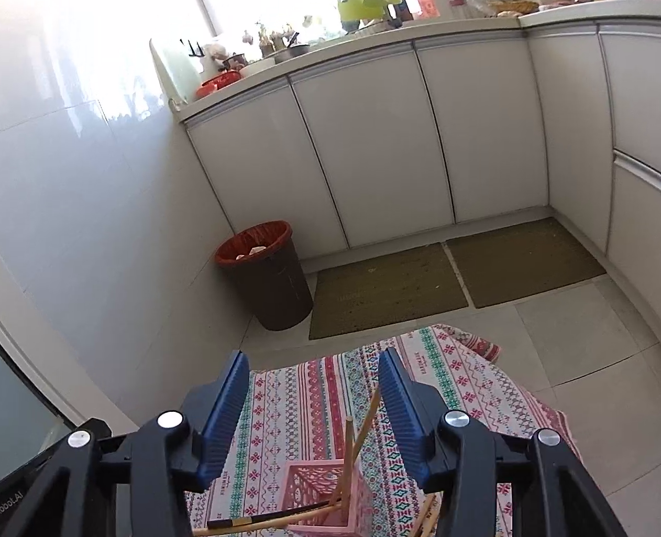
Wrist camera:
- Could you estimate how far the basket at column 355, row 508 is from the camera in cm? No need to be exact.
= 22
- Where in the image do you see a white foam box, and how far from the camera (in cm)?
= Not in the image
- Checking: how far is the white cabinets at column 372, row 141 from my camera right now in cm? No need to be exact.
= 97
